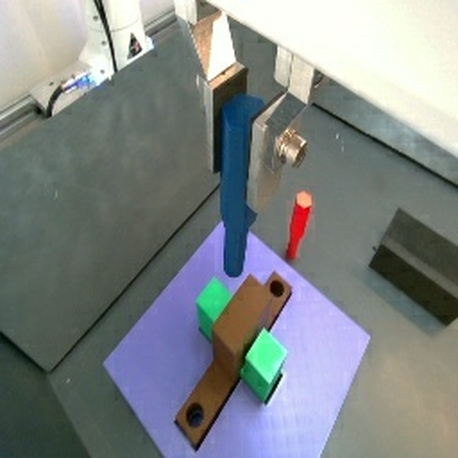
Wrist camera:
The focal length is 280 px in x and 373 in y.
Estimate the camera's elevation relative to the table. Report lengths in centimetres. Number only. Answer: 38.4
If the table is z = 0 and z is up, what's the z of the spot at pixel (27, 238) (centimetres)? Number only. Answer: 9.8
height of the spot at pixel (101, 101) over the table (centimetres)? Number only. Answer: 15.0
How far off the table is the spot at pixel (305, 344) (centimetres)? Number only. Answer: 5.4
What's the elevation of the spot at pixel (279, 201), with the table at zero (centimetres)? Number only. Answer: 0.0
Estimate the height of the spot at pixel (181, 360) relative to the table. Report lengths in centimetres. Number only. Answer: 5.4
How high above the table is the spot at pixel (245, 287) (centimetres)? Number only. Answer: 13.2
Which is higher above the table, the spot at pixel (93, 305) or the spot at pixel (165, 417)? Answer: spot at pixel (165, 417)
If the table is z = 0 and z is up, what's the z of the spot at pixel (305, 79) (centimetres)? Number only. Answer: 32.6
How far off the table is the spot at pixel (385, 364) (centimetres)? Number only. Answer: 0.0
